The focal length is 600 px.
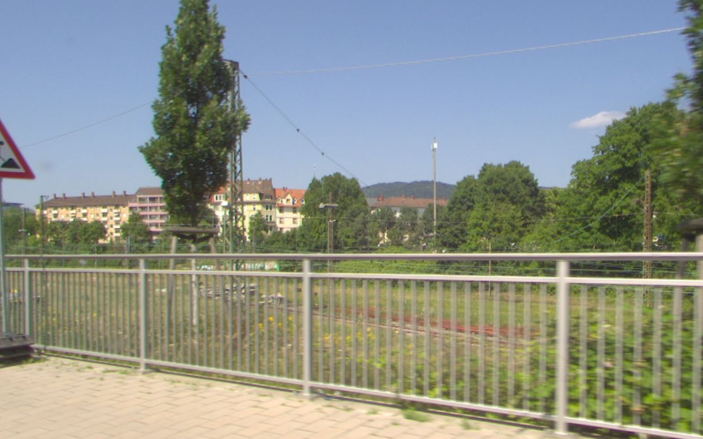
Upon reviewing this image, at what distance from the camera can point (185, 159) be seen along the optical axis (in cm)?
883

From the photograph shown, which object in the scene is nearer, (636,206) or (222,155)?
(222,155)

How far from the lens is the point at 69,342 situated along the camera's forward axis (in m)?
8.45

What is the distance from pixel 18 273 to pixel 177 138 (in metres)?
2.74

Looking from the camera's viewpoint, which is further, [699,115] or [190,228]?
[190,228]

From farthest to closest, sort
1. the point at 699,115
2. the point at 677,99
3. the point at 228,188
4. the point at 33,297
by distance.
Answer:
the point at 228,188 → the point at 33,297 → the point at 677,99 → the point at 699,115

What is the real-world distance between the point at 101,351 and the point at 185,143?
2911 millimetres

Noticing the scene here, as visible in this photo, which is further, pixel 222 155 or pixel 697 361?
pixel 222 155

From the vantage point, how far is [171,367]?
7.39 metres

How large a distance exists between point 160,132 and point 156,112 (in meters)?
0.36

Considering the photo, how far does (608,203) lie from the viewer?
74.8 meters

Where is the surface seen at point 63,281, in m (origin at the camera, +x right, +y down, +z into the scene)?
(-3.67, 0.79, 8.15)

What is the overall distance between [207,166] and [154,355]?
274 centimetres

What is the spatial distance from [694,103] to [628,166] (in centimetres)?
7792

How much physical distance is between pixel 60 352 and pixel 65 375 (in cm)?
224

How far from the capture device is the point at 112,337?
29.9 ft

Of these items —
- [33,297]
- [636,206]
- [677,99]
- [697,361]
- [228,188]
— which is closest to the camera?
[697,361]

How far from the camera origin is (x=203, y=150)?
8.81 m

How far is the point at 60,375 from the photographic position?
6952 millimetres

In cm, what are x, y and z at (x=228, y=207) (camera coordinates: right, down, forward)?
(-524, -46, 2693)

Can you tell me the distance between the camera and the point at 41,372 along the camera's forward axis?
23.7 feet

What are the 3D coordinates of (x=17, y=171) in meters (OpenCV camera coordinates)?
(-4.14, -0.56, 8.07)

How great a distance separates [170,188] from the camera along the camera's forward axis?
9204 millimetres
